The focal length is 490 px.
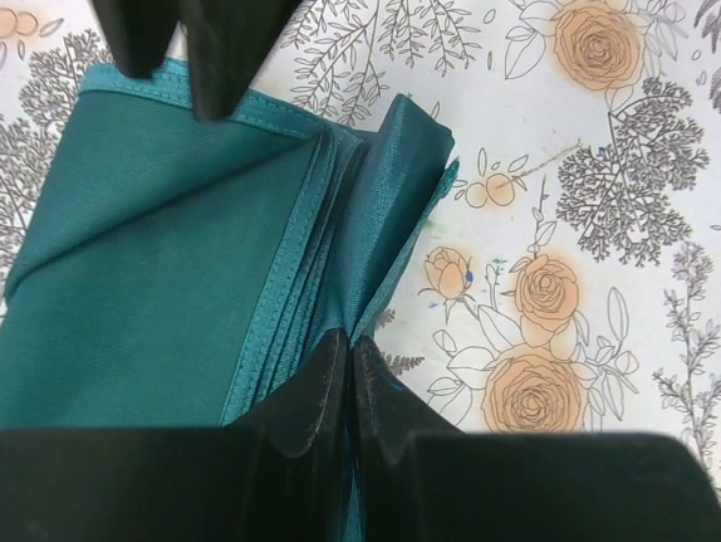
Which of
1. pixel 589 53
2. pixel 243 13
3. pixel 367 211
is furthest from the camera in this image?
pixel 589 53

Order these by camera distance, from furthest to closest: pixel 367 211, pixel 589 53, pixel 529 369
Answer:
pixel 589 53
pixel 529 369
pixel 367 211

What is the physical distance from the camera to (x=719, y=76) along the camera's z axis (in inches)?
8.40

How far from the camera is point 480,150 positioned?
190 millimetres

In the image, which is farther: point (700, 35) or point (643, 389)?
point (700, 35)

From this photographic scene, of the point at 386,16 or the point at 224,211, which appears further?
the point at 386,16

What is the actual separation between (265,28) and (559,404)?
0.158 metres

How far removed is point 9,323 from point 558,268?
0.186 meters

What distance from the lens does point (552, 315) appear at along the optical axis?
185mm

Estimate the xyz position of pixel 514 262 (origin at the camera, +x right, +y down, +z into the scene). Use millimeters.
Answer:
(58, -3, 186)

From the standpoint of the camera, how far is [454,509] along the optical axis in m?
0.030

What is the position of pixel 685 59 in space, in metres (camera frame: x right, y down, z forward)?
(0.138, -0.090, 0.212)

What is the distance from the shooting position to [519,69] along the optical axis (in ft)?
0.648

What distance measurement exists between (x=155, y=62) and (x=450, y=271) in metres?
0.116

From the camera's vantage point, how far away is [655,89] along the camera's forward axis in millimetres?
207

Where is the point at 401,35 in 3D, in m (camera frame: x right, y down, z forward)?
(0.016, -0.090, 0.191)

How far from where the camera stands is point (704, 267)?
0.199 meters

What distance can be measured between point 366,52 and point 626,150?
4.39 inches

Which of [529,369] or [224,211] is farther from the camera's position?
[529,369]

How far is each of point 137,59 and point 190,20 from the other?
28mm

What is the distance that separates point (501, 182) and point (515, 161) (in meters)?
0.011

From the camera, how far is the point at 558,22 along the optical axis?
8.02 inches

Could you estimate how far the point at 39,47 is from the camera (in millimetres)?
168
